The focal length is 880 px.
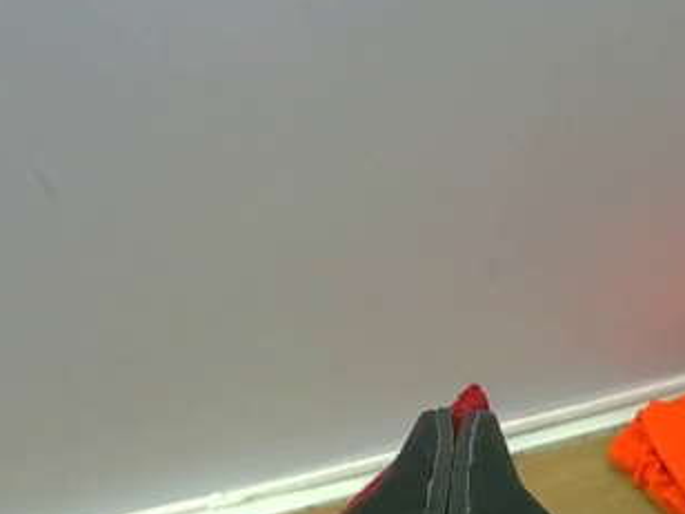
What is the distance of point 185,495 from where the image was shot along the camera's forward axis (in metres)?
0.755

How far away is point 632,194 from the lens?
576 millimetres

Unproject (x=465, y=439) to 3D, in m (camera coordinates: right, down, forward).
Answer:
(0.018, 0.026, 0.125)

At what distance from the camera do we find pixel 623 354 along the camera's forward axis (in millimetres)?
686

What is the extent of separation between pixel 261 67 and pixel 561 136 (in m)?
0.186

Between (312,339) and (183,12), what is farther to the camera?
(312,339)

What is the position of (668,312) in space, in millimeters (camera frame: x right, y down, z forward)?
(256, 43, 658)

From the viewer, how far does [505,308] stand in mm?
638

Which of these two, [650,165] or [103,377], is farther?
[103,377]

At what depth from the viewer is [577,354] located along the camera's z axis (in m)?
0.681

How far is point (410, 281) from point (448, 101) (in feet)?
0.473

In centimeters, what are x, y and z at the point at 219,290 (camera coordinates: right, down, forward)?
(-8.0, 2.3, 60.4)

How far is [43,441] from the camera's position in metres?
0.689

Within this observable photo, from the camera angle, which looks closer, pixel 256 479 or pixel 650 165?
pixel 650 165

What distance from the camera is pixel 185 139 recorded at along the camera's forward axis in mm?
525

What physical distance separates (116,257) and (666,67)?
1.179ft

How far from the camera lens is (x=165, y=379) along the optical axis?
2.153ft

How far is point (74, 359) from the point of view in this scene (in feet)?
2.079

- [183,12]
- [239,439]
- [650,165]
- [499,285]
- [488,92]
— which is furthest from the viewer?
[239,439]

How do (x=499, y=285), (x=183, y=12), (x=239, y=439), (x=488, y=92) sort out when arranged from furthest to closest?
(x=239, y=439)
(x=499, y=285)
(x=488, y=92)
(x=183, y=12)

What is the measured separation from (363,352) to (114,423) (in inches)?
7.64

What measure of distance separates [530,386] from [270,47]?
1.174ft

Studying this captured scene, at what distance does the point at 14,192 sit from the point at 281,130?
0.511ft
